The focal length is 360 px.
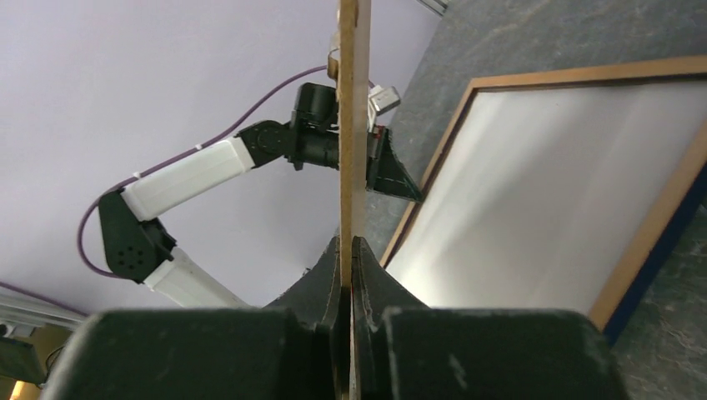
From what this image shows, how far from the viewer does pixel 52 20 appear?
0.673 meters

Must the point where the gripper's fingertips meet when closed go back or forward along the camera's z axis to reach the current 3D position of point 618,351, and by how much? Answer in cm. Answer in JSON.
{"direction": "forward", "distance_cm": 11.0}

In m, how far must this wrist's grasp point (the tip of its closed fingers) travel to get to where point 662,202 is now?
0.266

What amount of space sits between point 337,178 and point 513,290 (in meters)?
0.590

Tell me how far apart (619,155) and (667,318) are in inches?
5.56

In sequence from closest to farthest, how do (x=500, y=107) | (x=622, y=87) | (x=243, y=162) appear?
(x=622, y=87)
(x=500, y=107)
(x=243, y=162)

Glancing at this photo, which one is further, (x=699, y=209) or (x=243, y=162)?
(x=243, y=162)

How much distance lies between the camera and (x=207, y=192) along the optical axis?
32.86 inches

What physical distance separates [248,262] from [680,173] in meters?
0.837

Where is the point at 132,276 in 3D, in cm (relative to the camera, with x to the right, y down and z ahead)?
(-30.2, 10.3, 49.3)

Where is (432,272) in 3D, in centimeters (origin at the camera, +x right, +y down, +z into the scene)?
(10.8, 9.5, 48.3)

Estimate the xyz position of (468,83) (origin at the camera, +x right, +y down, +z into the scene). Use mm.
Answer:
(187, -188, 572)

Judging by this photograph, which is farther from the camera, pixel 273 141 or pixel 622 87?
pixel 273 141

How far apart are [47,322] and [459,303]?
36.21 inches

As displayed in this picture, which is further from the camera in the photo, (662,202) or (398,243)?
(398,243)

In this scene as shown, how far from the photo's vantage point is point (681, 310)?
0.237m

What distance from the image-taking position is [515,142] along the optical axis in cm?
42.6

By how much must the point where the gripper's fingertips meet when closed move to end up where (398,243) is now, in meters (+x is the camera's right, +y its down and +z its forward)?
(0.074, 0.049, 0.411)

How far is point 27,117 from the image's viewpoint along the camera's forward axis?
0.706 m

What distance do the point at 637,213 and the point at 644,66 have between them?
0.141 meters

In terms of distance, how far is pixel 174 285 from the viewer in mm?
531

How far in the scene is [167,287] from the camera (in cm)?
52.6

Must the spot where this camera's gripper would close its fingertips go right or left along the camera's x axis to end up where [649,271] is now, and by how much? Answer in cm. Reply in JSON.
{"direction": "right", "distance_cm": 21.9}

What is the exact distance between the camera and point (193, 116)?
0.781m

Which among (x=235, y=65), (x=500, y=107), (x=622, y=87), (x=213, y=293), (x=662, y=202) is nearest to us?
(x=662, y=202)

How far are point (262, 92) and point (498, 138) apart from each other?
545mm

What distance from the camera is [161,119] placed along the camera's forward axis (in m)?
0.766
